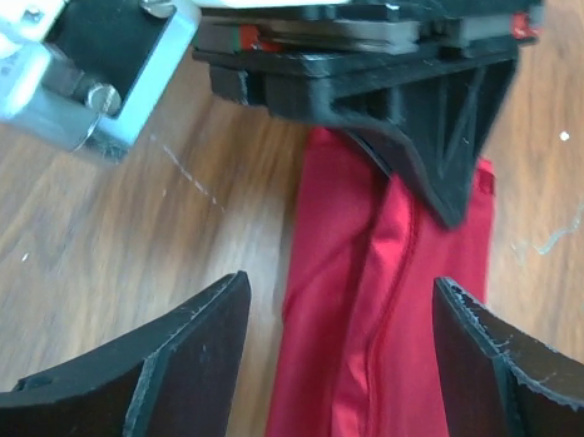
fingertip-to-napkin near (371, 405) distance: 6.5 cm.
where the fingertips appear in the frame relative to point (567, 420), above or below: Above.
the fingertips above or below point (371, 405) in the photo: Above.
